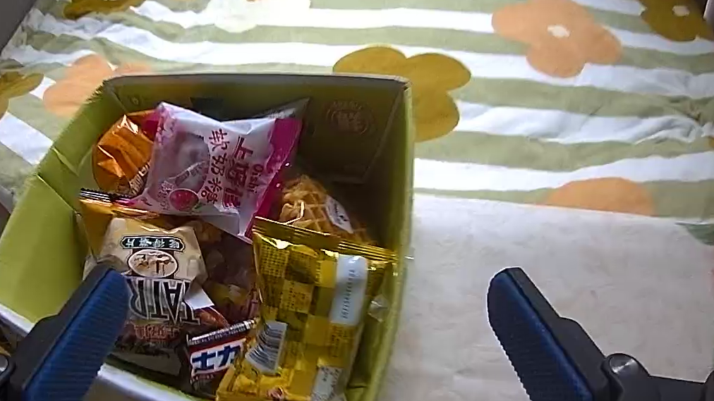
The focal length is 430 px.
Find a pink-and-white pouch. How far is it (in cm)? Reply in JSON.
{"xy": [219, 169], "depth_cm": 30.5}
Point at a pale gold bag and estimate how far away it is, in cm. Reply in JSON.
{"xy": [152, 254], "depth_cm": 26.5}
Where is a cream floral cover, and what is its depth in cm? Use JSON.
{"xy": [480, 373], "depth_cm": 28.0}
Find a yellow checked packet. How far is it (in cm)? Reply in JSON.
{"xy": [310, 316], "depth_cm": 24.0}
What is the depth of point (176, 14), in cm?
110.3
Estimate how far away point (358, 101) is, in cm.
34.3
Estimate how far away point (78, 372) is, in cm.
8.1
